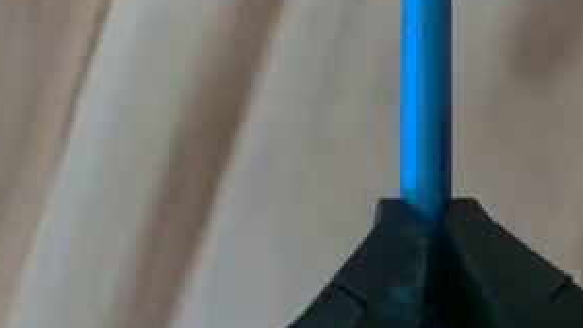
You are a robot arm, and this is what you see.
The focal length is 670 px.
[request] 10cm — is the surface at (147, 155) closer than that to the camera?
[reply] No.
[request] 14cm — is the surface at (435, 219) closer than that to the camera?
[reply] Yes.
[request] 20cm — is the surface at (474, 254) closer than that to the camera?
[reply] Yes.
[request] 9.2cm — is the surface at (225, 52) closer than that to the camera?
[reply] No.
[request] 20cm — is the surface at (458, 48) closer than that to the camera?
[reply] Yes.
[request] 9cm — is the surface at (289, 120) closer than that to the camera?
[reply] No.
